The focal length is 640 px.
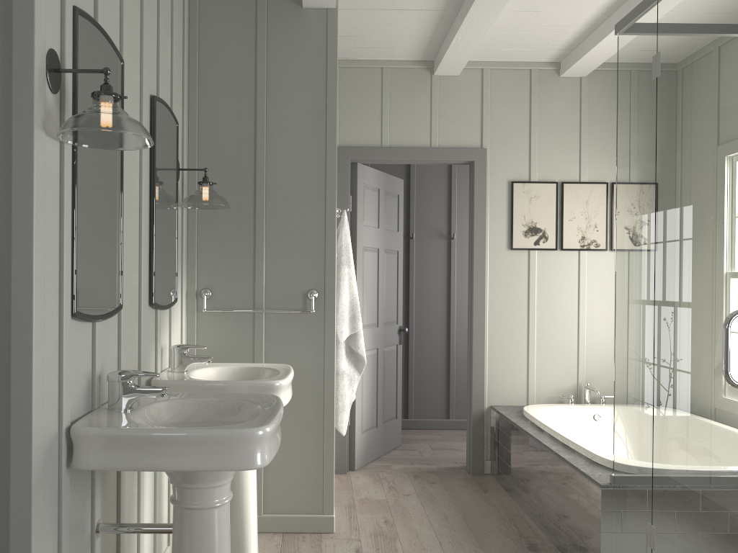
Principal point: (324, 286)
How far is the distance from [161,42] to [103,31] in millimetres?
776

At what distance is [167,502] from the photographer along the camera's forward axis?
113 inches

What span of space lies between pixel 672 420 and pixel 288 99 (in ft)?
7.37

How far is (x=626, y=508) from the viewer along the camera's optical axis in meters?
2.51

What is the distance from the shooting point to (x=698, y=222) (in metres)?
2.05

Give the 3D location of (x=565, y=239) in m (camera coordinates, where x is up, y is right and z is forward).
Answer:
(0.32, 1.62, 4.28)

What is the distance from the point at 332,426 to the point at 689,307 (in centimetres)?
177

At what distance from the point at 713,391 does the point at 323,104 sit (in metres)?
2.17

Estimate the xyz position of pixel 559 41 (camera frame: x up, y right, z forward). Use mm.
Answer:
(1510, 1450, 3921)

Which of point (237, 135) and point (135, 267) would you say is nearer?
point (135, 267)

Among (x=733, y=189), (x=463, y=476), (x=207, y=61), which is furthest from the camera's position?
(x=463, y=476)

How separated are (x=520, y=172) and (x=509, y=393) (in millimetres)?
1495

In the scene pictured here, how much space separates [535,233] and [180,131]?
2.47m

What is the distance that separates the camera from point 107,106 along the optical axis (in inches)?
61.4

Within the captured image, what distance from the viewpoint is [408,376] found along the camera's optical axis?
559cm

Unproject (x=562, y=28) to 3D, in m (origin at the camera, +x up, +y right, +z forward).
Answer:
(1.51, 1.39, 3.72)

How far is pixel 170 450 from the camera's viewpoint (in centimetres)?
165

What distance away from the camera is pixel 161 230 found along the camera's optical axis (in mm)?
2645

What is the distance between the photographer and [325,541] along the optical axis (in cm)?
315

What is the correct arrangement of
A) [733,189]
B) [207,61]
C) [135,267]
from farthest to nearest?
1. [207,61]
2. [135,267]
3. [733,189]

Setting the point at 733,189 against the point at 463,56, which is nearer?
the point at 733,189

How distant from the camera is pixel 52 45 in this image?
5.23 ft
